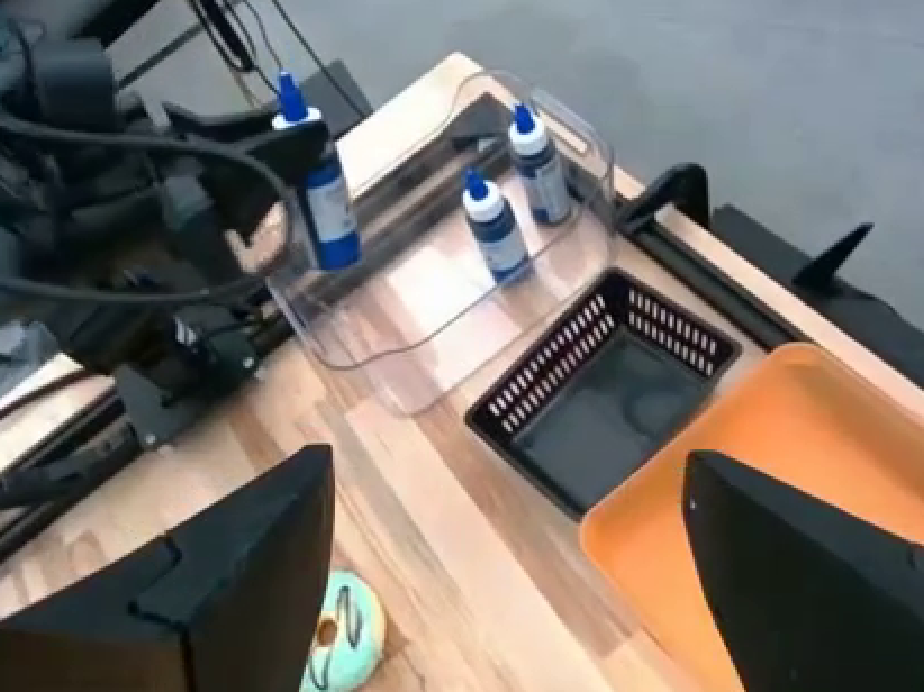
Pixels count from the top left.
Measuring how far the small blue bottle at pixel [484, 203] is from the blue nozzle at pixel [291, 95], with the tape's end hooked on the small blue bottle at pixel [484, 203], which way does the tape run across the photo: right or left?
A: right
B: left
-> B
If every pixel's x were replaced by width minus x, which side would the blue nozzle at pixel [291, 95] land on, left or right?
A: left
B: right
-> B
